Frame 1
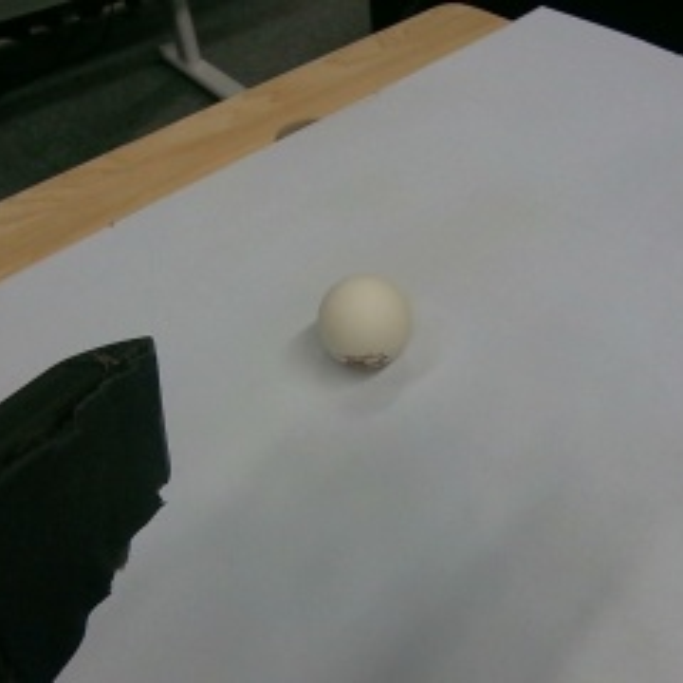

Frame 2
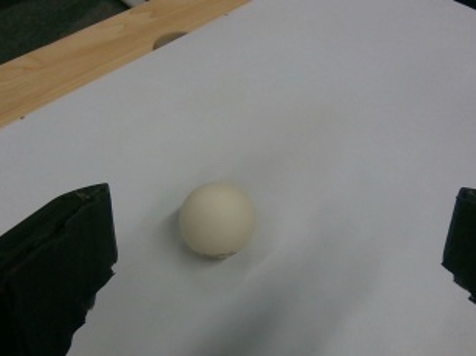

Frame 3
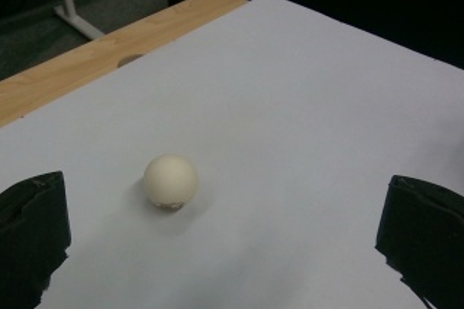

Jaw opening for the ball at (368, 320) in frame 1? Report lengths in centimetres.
3.9 cm
